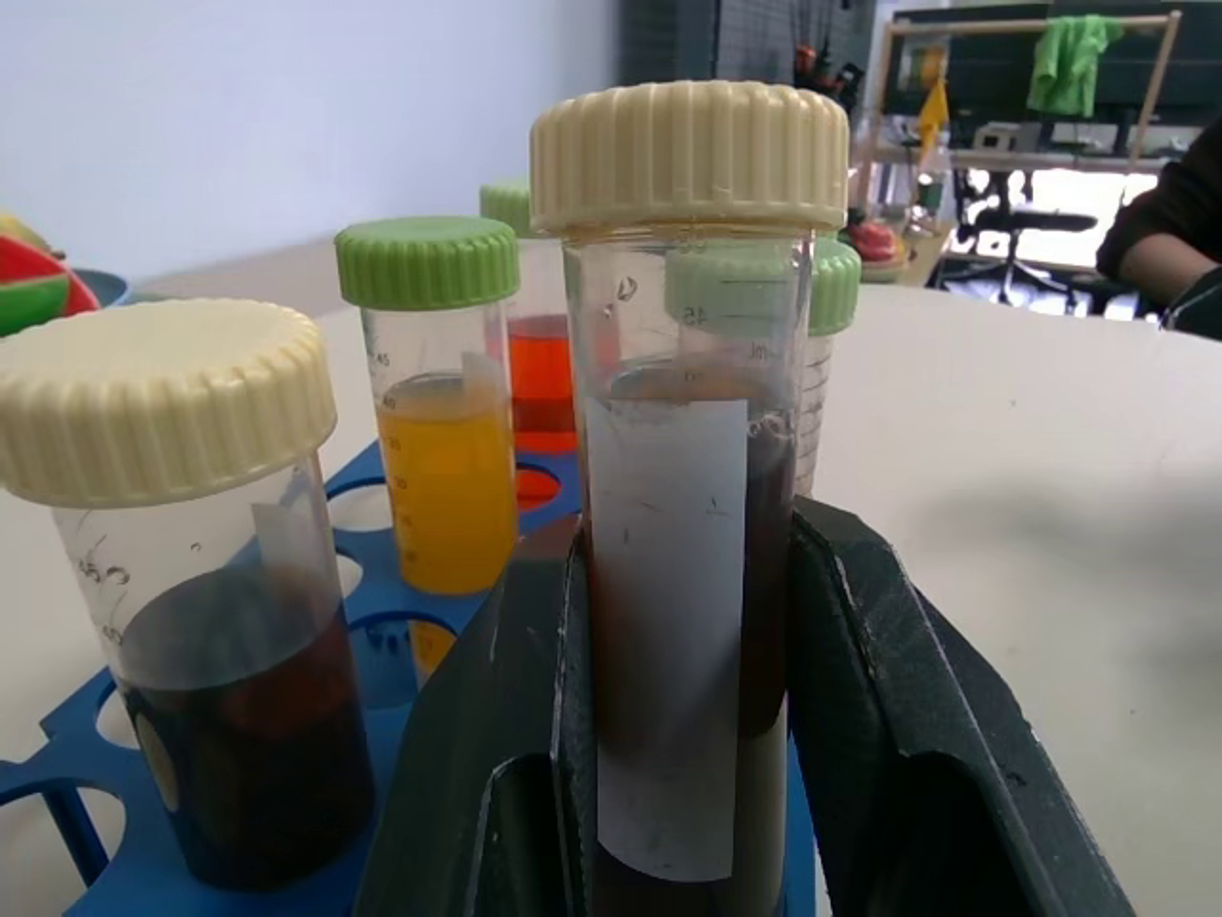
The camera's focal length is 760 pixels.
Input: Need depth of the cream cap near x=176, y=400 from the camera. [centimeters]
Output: 7.5 cm.
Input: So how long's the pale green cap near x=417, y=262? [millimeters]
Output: 33 mm.
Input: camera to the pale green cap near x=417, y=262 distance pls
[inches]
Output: 5.3 in.
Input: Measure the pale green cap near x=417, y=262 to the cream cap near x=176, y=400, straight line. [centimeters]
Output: 6.8 cm.
